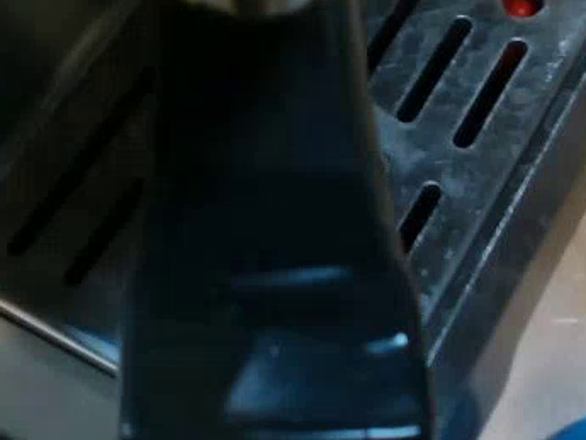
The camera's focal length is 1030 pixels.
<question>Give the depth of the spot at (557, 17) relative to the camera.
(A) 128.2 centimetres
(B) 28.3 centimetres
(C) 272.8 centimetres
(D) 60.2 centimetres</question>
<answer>B</answer>
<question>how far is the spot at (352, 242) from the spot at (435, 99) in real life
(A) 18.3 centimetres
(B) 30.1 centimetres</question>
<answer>A</answer>
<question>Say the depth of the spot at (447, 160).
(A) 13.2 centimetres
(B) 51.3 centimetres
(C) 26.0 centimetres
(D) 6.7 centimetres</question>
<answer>C</answer>
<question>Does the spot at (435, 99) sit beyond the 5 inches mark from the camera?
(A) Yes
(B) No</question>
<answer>A</answer>
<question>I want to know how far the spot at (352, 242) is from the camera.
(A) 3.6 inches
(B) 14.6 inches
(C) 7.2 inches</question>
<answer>A</answer>
